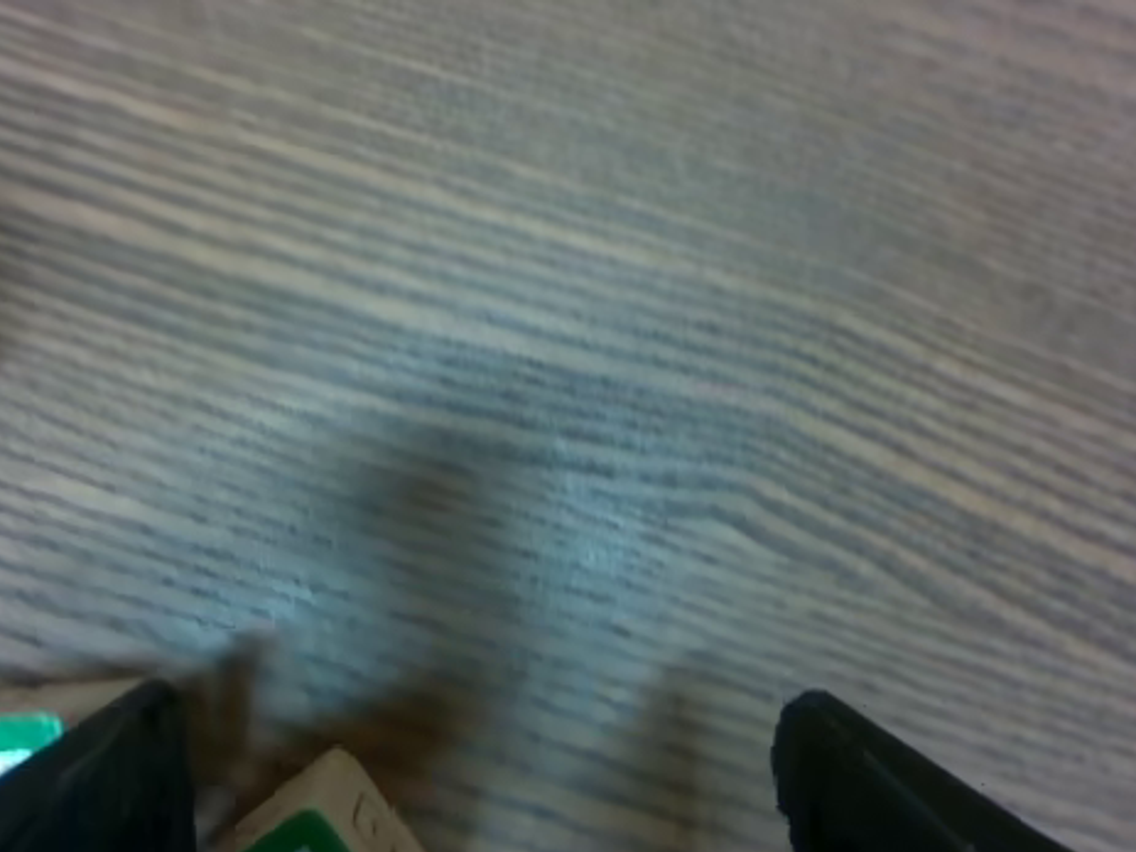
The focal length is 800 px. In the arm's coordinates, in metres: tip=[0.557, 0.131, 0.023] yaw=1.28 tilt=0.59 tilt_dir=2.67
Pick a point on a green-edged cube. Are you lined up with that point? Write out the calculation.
Green-edged cube: at (310, 845)
Spot straight below the gripper: (481, 693)
Offset right in the picture ≈ -0.021 m
Offset up in the picture ≈ -0.013 m
Picture right, in the arm's axes = (cos(yaw), sin(yaw)) = (cos(1.28), sin(1.28)) = (0.287, 0.958)
Picture up, in the arm's axes = (-sin(yaw), cos(yaw)) = (-0.958, 0.287)
Move = offset right * picture right + offset up * picture up = -0.021 * (0.287, 0.958) + (-0.013) * (-0.958, 0.287) = (0.006, -0.024) m
Goal = tip + move = (0.557, 0.131) + (0.006, -0.024) = (0.563, 0.107) m
Distance to move = sqrt(0.006^2 + (-0.024)^2) = 0.025 m
Lined up (within 0.02 m)? 0.025 >= 0.02, so no
